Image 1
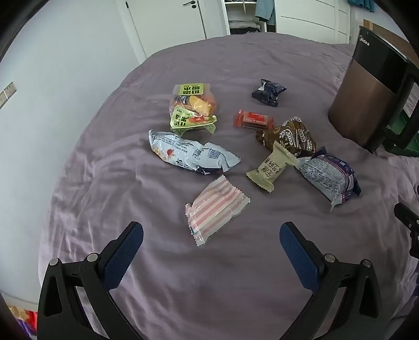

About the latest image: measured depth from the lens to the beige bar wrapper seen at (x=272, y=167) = 18.0 cm
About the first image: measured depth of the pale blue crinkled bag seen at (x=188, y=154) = 20.5 cm
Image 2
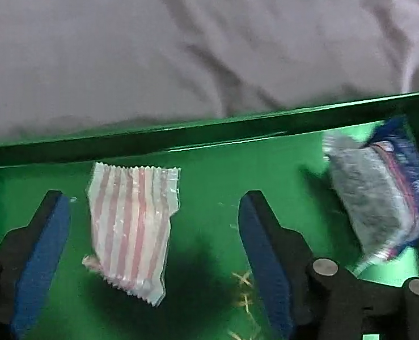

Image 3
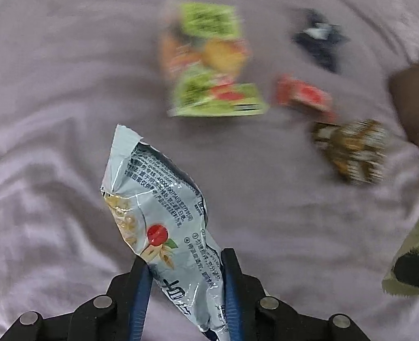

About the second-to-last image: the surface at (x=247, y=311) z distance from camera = 18.4 cm
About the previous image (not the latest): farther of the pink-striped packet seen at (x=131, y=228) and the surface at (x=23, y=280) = the pink-striped packet seen at (x=131, y=228)
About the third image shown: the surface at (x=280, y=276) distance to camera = 15.0 cm
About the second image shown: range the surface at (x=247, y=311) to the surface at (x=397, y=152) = 12.3 cm
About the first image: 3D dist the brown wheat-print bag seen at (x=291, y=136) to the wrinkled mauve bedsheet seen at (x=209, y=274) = 18.5 cm
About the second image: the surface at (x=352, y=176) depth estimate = 18.9 cm
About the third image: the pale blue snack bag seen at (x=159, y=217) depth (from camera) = 9.7 cm
